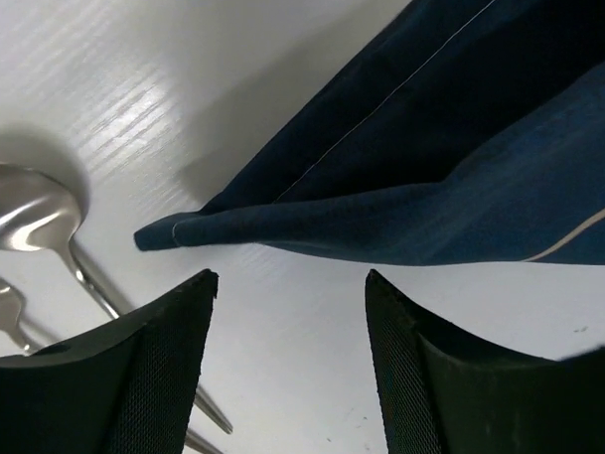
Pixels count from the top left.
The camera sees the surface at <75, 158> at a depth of 15 cm.
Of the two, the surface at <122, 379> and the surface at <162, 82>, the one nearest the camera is the surface at <122, 379>.
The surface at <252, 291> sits 20 cm from the camera.
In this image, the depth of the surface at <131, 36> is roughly 14 cm.
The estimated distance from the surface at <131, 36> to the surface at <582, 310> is 29 cm.
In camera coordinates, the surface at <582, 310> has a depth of 24 cm.
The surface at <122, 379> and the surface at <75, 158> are 11 cm apart.
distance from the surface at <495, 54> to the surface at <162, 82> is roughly 13 cm
